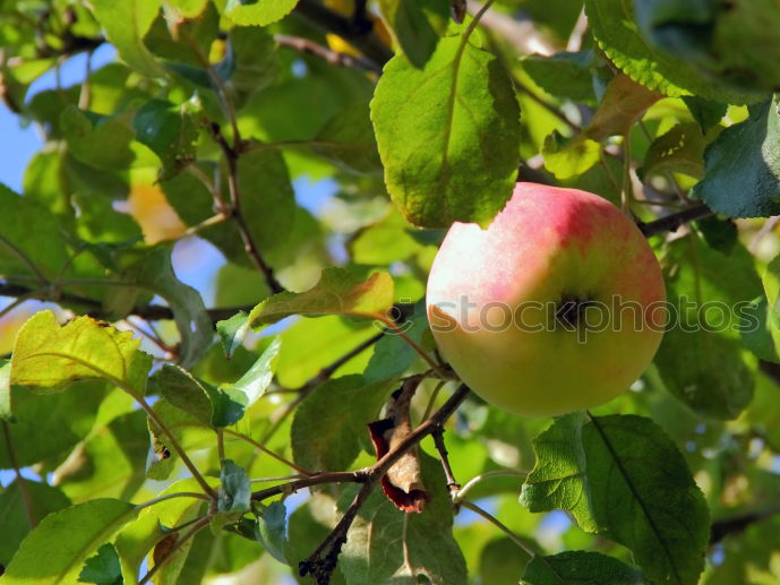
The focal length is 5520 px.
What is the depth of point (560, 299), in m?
1.502
